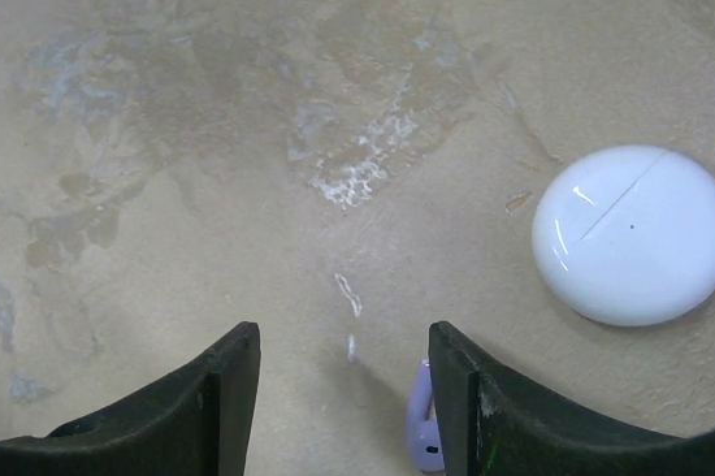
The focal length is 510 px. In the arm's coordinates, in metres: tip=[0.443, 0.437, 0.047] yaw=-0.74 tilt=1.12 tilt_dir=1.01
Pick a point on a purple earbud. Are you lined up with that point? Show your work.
Purple earbud: pixel (421, 429)
Going straight down, the gripper lands at: (373, 338)
Error right in the image ≈ 0.018 m
Error up in the image ≈ -0.028 m
Image right, in the arm's axes = (cos(yaw), sin(yaw)) = (cos(-0.74), sin(-0.74)) = (0.738, -0.674)
Image up, in the arm's axes = (-sin(yaw), cos(yaw)) = (0.674, 0.738)
Move = error right · image right + error up · image up = 0.018 · (0.738, -0.674) + (-0.028) · (0.674, 0.738) = (-0.006, -0.033) m
New position = tip + move = (0.443, 0.437) + (-0.006, -0.033) = (0.437, 0.404) m
Distance to move = √((-0.006)² + (-0.033)²) = 0.034 m
Lined up (within 0.02 m)? 0.034 ≥ 0.02, so no
